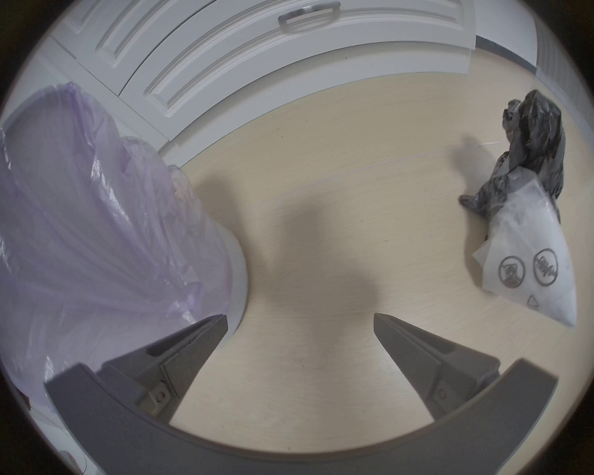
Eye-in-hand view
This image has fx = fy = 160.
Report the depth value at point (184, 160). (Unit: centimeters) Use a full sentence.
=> Looking through the camera, point (184, 160) is about 37 cm away.
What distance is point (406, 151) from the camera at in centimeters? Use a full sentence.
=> The camera is separated from point (406, 151) by 16 cm.
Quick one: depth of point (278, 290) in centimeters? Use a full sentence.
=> The camera is separated from point (278, 290) by 17 cm.
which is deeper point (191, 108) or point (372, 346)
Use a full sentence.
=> Between point (191, 108) and point (372, 346), the more distant from the lens is point (191, 108).
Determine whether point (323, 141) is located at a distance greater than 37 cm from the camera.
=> No
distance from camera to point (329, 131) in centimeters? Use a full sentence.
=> Point (329, 131) is at a depth of 22 cm.
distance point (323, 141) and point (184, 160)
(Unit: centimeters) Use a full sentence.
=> Point (323, 141) and point (184, 160) are 40 cm apart.
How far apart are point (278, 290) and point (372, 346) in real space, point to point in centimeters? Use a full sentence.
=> Measured point to point, point (278, 290) and point (372, 346) are 11 cm apart.
